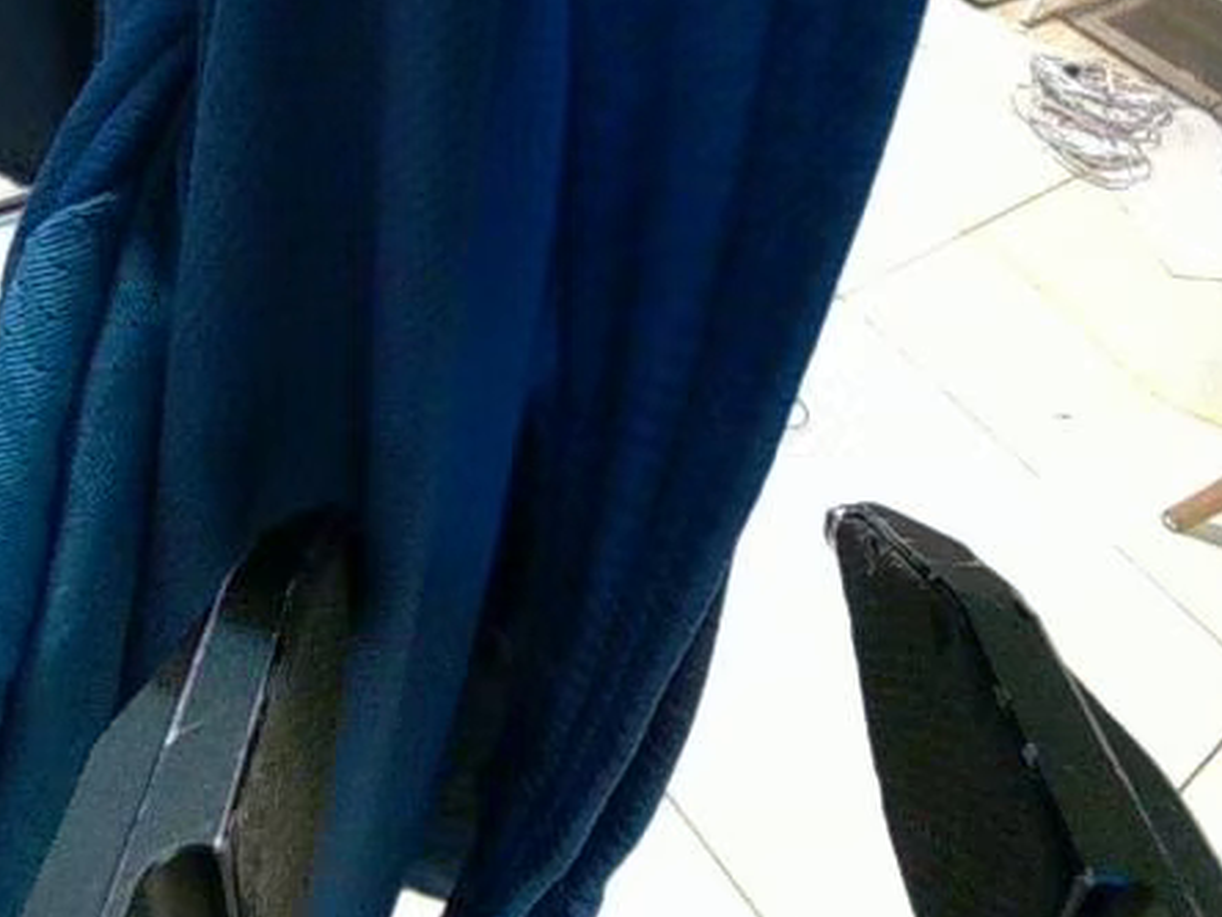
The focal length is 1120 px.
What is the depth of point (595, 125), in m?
0.089
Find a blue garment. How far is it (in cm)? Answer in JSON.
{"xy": [461, 172], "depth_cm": 8.7}
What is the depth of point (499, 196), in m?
0.088
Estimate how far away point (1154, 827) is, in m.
0.069
